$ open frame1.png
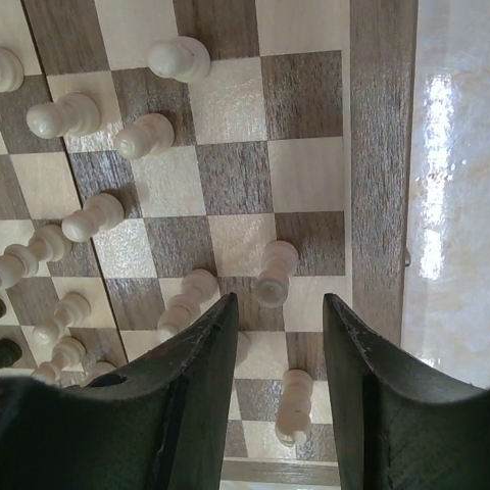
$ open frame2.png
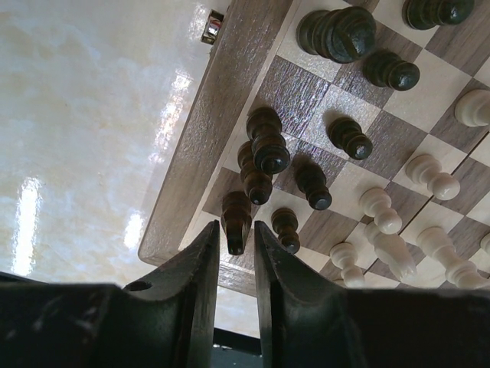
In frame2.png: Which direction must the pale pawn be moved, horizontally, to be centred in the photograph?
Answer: Left.
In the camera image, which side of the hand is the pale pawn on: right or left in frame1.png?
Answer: Left.
